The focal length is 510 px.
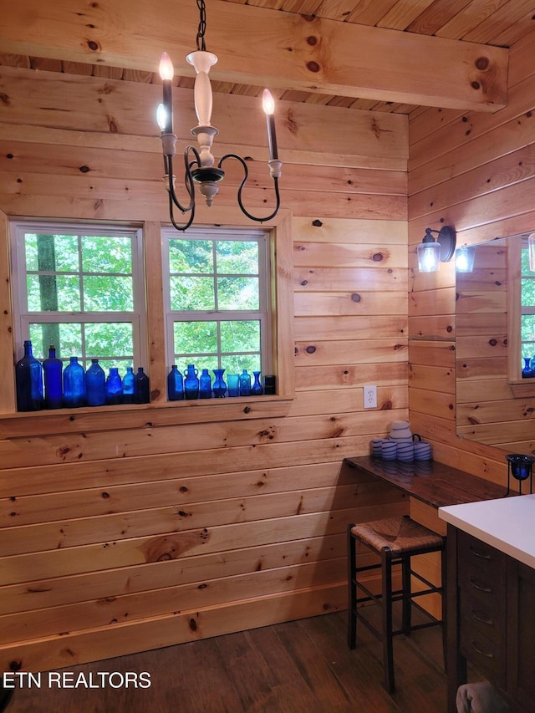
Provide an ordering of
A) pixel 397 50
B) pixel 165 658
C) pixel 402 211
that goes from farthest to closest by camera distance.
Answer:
pixel 402 211 > pixel 165 658 > pixel 397 50

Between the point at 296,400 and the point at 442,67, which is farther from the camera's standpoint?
the point at 296,400

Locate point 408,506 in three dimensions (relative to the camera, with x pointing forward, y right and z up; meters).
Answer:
(2.91, 0.80, -0.85)

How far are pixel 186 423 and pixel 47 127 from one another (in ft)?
4.85

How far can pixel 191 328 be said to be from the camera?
2.61m

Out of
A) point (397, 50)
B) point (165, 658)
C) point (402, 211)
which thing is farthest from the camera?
point (402, 211)

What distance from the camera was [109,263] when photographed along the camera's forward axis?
2.47 metres

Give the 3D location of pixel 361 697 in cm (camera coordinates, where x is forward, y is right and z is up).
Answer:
(210, 38, -139)

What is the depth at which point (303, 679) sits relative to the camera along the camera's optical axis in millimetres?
2221

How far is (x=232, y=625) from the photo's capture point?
8.48 feet

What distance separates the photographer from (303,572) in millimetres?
2719

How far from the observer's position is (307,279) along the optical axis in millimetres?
2686

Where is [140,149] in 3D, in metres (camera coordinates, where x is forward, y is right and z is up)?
(2.40, -0.59, 0.97)

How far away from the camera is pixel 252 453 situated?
262cm

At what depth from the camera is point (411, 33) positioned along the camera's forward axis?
2.02 metres

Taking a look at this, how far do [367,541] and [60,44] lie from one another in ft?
7.30

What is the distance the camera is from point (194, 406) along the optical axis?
8.20 feet

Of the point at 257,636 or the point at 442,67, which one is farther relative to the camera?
the point at 257,636

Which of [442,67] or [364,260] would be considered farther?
[364,260]

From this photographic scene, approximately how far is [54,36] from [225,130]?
987 millimetres

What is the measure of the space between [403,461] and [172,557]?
4.11 ft

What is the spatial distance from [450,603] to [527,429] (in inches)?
28.9

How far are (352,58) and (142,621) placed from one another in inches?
103
